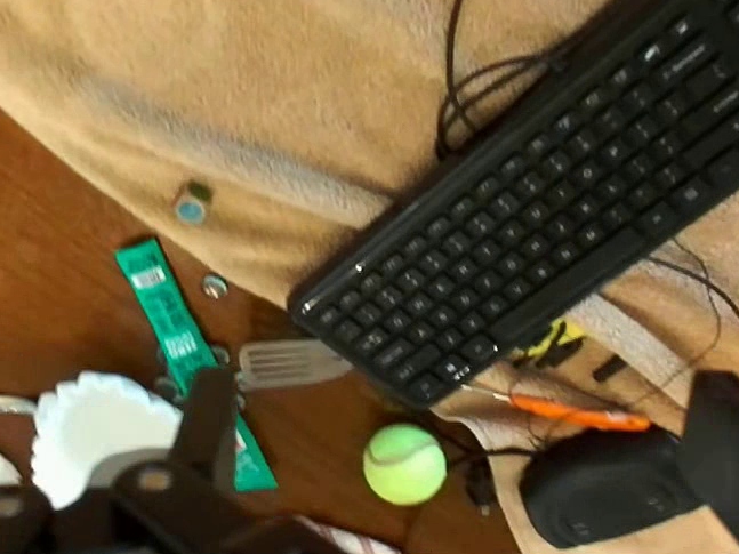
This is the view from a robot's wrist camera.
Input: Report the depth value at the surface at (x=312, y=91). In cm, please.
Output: 51.5
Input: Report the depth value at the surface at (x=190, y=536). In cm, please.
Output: 9.9
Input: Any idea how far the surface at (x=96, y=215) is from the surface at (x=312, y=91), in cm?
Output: 17.6
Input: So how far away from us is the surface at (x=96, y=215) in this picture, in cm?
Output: 56.7
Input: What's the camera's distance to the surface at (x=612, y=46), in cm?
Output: 47.7
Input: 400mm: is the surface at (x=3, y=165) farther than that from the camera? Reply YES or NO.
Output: YES
